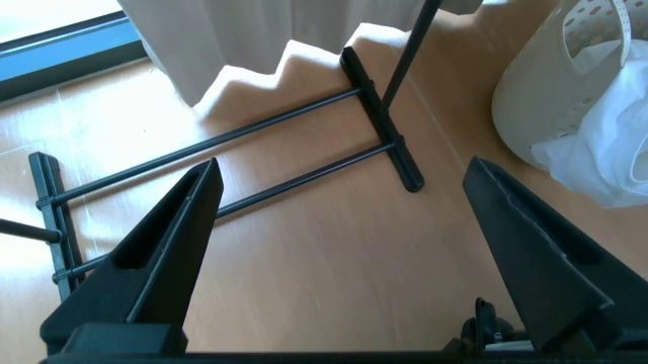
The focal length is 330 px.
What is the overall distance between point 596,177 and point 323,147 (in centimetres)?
52.4

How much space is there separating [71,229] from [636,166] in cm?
104.0

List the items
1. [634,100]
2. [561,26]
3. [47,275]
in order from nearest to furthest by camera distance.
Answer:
[634,100] → [561,26] → [47,275]

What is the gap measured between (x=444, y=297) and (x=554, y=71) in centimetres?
49.1

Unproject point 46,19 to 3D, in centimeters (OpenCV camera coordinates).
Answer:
(-64.3, -38.8, 77.2)

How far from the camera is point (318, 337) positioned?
667 millimetres

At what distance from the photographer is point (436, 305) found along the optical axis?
0.699 meters

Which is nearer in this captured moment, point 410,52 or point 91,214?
point 410,52

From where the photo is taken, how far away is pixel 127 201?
0.730m

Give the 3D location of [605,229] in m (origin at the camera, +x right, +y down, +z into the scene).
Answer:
(0.680, 0.108, 0.770)

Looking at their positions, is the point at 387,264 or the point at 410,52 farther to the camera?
the point at 387,264

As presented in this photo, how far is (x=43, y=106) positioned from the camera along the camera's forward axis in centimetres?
78.1

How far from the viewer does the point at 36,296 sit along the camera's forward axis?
0.662 m

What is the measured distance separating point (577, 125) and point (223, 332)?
783mm

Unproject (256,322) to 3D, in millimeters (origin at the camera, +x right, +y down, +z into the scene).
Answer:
(-127, 282, 669)

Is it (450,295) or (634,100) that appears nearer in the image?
(634,100)

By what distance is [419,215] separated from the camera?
0.758 meters

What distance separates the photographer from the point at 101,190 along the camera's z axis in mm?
735

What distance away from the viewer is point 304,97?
838 mm

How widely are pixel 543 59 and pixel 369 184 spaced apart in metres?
0.423

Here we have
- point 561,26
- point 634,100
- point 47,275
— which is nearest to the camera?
point 634,100

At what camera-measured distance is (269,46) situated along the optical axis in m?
0.745

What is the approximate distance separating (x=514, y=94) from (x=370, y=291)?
0.541 metres
